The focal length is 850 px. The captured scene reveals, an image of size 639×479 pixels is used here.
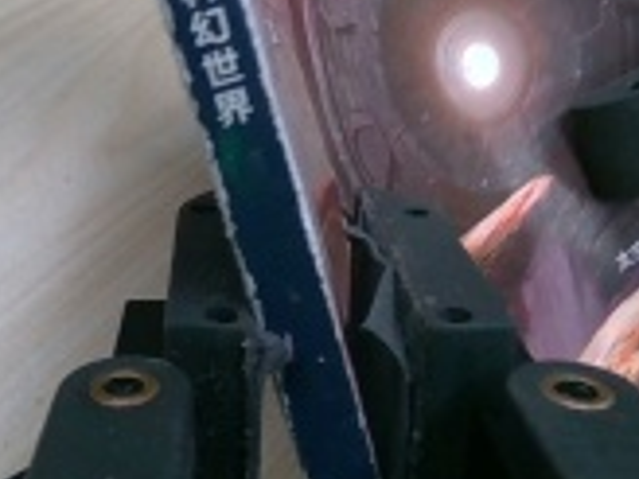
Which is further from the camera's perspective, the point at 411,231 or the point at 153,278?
the point at 153,278

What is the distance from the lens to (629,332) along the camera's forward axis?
0.598 feet

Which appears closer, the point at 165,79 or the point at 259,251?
the point at 259,251

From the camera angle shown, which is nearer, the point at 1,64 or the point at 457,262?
the point at 457,262

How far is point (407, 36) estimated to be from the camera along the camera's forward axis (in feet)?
0.530

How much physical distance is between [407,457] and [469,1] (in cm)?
10.8

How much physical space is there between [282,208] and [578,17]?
117 millimetres

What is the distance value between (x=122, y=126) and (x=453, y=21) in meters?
0.123

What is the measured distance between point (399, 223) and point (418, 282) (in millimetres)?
17

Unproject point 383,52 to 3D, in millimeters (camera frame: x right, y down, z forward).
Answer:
(12, -35, 160)

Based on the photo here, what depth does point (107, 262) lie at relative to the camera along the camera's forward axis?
0.222 meters

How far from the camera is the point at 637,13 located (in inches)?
6.93

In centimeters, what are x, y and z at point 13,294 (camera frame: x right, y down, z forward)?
(-7.7, 1.4, 20.7)

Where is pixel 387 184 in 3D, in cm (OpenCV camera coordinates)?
(1.2, -1.0, 16.1)

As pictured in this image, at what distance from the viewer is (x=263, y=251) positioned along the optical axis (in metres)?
0.078

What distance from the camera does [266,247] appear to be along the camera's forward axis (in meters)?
0.078

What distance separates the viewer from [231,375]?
79 millimetres

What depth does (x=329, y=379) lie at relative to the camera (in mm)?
80

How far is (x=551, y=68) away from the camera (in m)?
0.172

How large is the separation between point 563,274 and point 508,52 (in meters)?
0.046

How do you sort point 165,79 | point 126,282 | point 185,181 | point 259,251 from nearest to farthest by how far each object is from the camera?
point 259,251, point 126,282, point 185,181, point 165,79

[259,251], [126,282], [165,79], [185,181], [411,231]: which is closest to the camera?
[259,251]

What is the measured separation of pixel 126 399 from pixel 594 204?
5.17 inches
